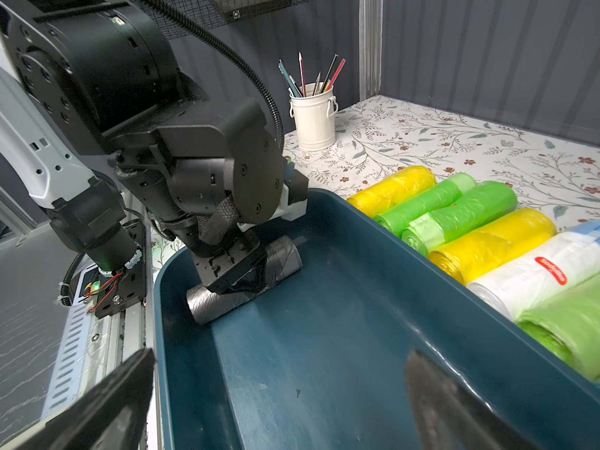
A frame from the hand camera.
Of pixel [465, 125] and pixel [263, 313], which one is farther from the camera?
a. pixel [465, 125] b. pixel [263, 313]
a

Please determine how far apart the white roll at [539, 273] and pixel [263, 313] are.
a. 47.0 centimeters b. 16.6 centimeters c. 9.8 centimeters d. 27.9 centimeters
d

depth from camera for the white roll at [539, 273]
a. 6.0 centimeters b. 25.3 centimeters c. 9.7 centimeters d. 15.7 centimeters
b

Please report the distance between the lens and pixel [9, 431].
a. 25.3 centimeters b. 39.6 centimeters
a

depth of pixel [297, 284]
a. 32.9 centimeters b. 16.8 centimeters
a

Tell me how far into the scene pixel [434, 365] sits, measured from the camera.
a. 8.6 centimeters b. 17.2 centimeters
a

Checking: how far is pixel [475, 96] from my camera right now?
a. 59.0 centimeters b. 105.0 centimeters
a

